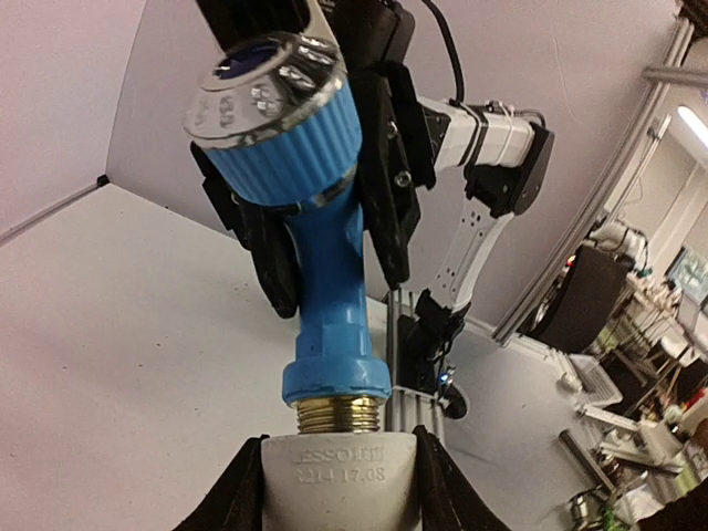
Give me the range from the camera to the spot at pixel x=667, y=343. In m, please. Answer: 2.824 metres, roughly.
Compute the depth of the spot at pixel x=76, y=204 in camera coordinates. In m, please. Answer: 0.636 metres, roughly.
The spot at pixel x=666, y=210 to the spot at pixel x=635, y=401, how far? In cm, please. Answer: Looks like 343.2 centimetres.
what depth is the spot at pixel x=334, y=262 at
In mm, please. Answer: The depth is 98 millimetres.
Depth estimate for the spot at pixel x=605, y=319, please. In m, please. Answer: It's 1.450 metres away.
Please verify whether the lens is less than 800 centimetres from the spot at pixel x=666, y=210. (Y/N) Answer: Y
